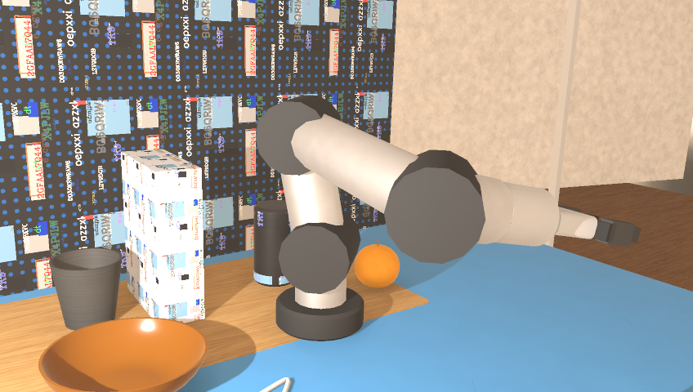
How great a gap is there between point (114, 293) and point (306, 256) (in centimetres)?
25.7

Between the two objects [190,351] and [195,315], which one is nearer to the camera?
[190,351]

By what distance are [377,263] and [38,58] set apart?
0.658 metres

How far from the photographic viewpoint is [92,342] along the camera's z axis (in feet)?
2.402

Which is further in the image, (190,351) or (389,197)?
(190,351)

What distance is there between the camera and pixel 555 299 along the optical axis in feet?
3.199

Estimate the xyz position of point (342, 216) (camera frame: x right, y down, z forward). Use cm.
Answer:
(-0.5, 2.7, 83.9)

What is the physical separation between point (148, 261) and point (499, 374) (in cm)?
46.5

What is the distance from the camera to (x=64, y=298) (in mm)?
806

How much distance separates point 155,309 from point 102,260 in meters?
0.103

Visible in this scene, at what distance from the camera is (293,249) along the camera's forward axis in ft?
2.616

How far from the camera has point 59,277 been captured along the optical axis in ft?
2.610

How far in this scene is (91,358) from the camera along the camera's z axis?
28.39 inches

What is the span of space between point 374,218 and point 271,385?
934 mm

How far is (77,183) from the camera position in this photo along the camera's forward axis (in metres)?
1.157

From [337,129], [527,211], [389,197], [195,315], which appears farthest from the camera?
[195,315]

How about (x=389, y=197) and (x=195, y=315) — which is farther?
(x=195, y=315)

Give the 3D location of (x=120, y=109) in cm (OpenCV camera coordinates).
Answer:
(-41.1, -15.7, 117.5)

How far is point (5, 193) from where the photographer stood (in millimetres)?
1089

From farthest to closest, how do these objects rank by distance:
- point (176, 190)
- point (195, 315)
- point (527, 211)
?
point (195, 315) > point (176, 190) > point (527, 211)

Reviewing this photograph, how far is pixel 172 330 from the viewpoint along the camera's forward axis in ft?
2.472

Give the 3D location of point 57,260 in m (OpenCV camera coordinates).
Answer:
(-0.373, 0.084, 0.835)

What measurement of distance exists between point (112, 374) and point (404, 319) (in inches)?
14.97
